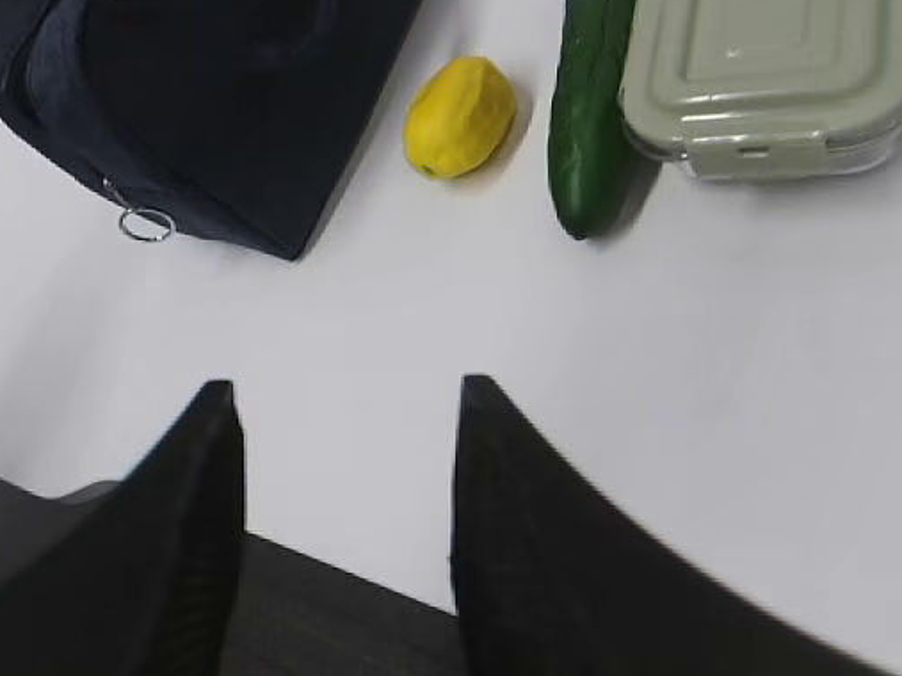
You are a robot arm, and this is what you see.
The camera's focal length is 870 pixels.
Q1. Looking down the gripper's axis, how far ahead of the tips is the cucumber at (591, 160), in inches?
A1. In the pointing direction, the distance still to close between the jaws and the cucumber at (591, 160) is 10.1 inches.

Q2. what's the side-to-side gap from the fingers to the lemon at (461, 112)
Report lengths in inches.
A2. Relative to the jaws, the side-to-side position of the lemon at (461, 112) is 2.5 inches to the right.

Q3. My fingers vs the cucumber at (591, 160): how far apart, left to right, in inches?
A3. Taken left-right from the claw, the cucumber at (591, 160) is located 4.4 inches to the right.

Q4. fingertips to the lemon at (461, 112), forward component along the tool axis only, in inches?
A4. The lemon at (461, 112) lies ahead of the gripper tips, along the gripper axis, by 12.2 inches.

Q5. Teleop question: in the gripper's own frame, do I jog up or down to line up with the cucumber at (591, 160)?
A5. In gripper coordinates, pointing straight at the cucumber at (591, 160) requires the gripper to move down.

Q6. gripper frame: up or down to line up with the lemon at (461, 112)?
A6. For pointing at the lemon at (461, 112), the required vertical shift in the end effector's frame is down.

